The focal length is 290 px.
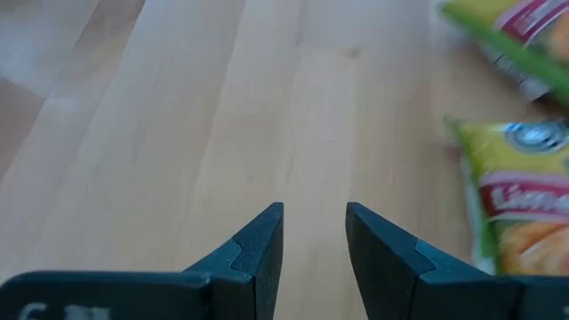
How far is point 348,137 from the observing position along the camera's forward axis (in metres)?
0.180

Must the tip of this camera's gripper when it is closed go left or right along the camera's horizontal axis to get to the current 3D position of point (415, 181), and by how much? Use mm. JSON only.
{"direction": "right", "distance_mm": 63}

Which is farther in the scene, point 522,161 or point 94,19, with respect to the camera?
point 94,19

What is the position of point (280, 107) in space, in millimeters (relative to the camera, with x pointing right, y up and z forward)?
(-5, 38, 195)

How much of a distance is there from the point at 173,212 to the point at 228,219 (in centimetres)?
3.5

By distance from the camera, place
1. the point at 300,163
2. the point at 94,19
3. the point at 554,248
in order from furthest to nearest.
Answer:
the point at 94,19, the point at 300,163, the point at 554,248

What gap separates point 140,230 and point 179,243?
0.027 metres

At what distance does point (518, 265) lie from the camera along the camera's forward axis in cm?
11.6

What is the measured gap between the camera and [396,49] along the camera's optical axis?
0.202 metres

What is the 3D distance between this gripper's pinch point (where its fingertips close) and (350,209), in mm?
15

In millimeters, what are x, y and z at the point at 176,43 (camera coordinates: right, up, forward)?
(-89, 97, 230)

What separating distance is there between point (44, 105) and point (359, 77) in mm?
239

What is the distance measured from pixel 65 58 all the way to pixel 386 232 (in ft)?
0.941

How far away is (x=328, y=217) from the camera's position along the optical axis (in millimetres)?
163

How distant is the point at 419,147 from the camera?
0.565ft

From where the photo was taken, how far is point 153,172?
0.187 m

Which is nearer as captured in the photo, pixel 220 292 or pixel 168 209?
pixel 220 292

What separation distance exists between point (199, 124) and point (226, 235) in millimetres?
79

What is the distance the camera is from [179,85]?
0.212 m

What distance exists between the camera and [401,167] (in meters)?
0.169

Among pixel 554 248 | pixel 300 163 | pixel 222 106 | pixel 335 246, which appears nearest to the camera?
pixel 554 248

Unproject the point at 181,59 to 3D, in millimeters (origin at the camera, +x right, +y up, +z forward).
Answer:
(-82, 81, 223)

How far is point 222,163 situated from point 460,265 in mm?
147

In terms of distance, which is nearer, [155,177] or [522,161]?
[522,161]

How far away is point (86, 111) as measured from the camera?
21.3 centimetres

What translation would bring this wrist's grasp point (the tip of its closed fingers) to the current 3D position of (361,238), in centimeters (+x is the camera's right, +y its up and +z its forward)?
(1.3, -0.4, -2.1)

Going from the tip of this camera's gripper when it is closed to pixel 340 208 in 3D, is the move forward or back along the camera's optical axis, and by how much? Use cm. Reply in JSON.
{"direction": "forward", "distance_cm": 5.4}
